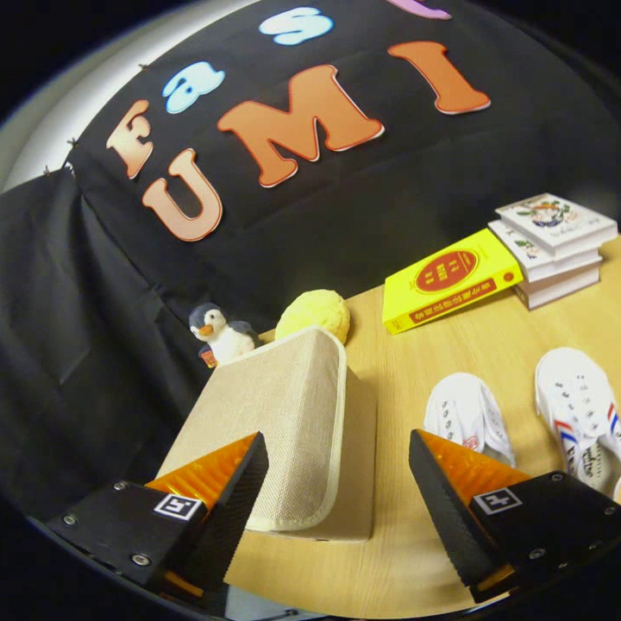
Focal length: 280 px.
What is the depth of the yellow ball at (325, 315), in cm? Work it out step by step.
Actual size ≈ 13.1 cm
Opposite edges: (283, 313), (349, 317)
Apparent size = √((349 − 283)² + (317 − 313)²) = 66 px
Distance = focal length × actual size ÷ apparent size = 280 × 13.1 ÷ 66 = 55.6 cm
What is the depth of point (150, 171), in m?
0.69
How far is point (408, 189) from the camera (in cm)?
63.2
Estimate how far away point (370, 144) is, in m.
0.57
